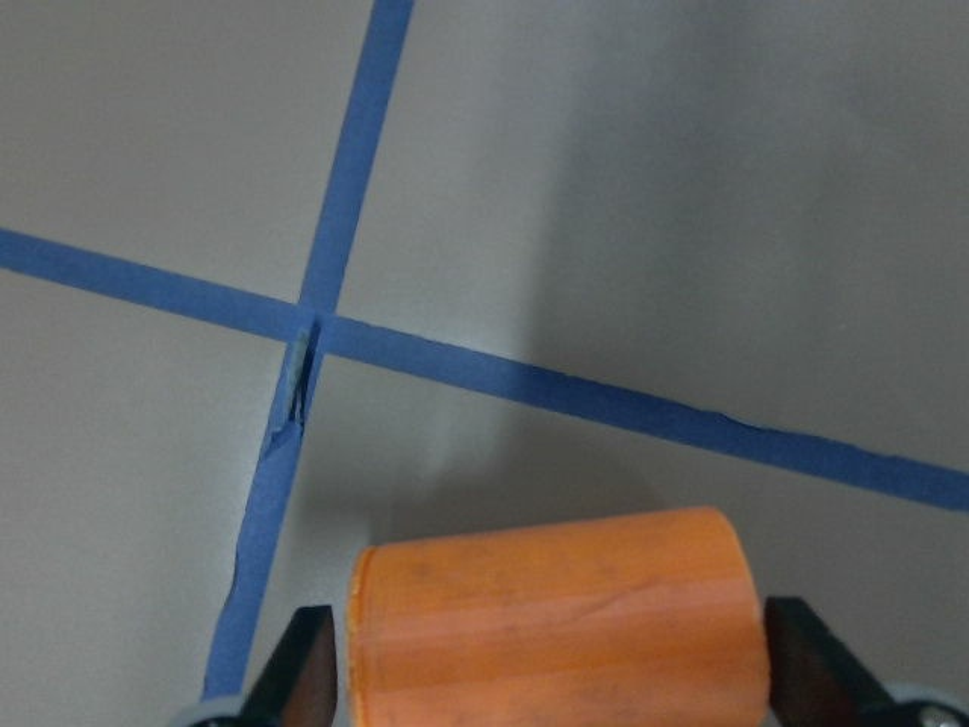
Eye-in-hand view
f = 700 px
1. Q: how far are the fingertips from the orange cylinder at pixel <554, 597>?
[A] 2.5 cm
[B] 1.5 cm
A
